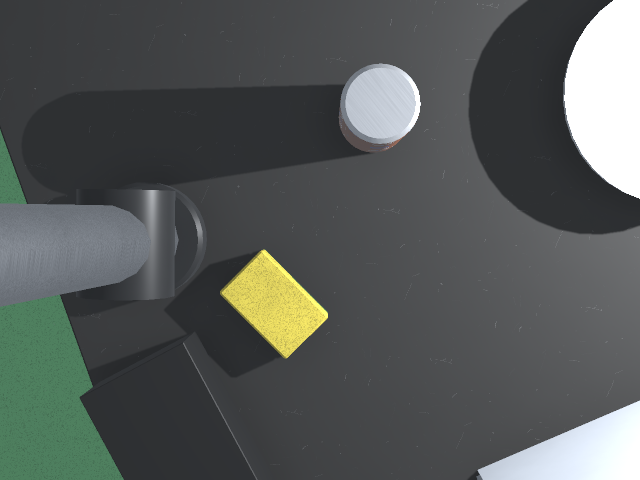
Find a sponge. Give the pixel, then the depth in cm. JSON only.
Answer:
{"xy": [274, 303], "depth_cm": 84.2}

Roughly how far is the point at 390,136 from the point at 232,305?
0.743ft

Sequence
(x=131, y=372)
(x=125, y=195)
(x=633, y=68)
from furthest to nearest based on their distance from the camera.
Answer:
1. (x=633, y=68)
2. (x=131, y=372)
3. (x=125, y=195)

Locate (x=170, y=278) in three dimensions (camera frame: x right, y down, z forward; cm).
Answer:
(-12.4, 3.2, 75.1)

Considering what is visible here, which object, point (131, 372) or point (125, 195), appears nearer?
point (125, 195)

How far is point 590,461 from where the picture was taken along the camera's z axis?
77.7 cm

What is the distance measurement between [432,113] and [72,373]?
0.958m

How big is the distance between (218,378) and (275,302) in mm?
95

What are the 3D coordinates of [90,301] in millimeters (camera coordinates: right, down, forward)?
(-222, 59, 872)

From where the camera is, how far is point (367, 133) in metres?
0.743

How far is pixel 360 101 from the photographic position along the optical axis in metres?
0.742

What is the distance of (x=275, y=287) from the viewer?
84.2 cm

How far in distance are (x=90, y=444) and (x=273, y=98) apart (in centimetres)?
93.6

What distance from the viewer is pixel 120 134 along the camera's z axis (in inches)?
34.11

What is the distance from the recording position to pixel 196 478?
31.60 inches

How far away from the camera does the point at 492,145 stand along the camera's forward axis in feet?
2.833

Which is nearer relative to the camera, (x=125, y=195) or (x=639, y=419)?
(x=125, y=195)

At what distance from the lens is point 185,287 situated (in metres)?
0.871
